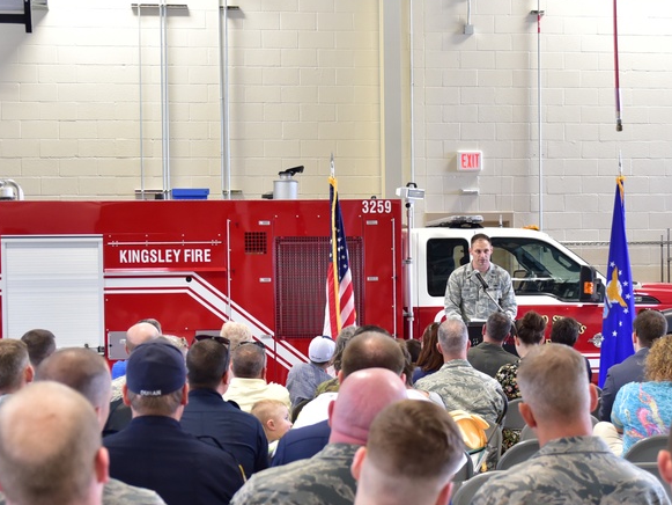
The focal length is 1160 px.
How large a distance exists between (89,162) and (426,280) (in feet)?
16.1

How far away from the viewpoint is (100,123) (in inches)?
577

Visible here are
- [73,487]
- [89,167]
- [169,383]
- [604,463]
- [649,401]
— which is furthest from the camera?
[89,167]

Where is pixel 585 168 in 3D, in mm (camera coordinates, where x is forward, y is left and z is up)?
(15769, -3350, 1122)

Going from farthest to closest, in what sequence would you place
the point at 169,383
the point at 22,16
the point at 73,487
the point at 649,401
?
the point at 22,16 → the point at 649,401 → the point at 169,383 → the point at 73,487

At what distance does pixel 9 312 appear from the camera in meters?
11.7

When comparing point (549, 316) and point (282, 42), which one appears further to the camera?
point (282, 42)

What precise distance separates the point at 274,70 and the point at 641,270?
5618 mm

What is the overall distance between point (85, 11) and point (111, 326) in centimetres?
480

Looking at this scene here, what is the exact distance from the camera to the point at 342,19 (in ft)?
50.1

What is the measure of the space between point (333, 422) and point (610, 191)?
1307cm

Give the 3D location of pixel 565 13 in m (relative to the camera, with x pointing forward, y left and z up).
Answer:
(15.72, -3.05, 3.18)

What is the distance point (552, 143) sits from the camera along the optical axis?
1567 centimetres

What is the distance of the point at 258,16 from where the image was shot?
594 inches

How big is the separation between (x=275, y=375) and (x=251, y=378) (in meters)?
5.54

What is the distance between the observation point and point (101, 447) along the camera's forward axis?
236 cm

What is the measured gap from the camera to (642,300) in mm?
12187

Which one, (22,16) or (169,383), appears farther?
(22,16)

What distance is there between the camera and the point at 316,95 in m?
15.2

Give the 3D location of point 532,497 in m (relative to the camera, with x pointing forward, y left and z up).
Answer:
(3.28, -0.56, -0.69)

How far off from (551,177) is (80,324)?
6960 mm

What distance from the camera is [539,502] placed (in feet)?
10.7

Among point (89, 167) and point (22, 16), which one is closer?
point (22, 16)
